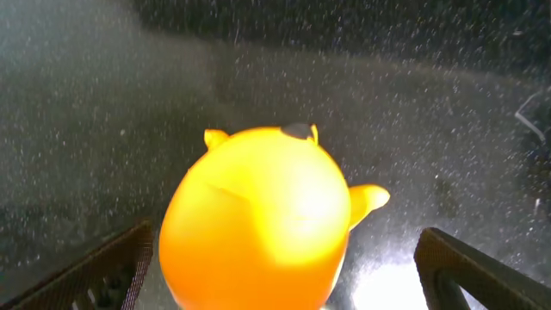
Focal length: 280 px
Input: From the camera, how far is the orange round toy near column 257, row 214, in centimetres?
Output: about 8.5 centimetres
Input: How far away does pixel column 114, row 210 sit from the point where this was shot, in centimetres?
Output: about 21.9 centimetres
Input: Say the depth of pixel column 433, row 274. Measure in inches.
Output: about 3.4 inches
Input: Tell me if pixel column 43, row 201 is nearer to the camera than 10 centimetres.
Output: nope
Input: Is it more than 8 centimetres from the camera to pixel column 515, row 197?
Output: yep
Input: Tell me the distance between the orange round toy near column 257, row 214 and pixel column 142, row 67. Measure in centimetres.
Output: about 20.5 centimetres
